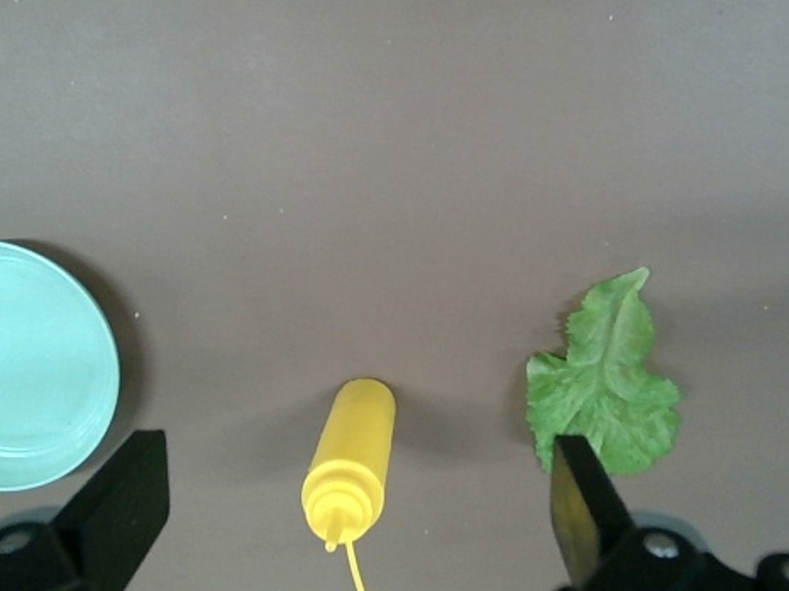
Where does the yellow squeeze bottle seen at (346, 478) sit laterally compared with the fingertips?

Left 2 cm

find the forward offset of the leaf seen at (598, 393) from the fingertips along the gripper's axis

Approximately 31 cm

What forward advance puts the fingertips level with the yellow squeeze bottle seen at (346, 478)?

Approximately 19 cm

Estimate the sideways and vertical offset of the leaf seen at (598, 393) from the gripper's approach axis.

Right 15 cm, down 11 cm

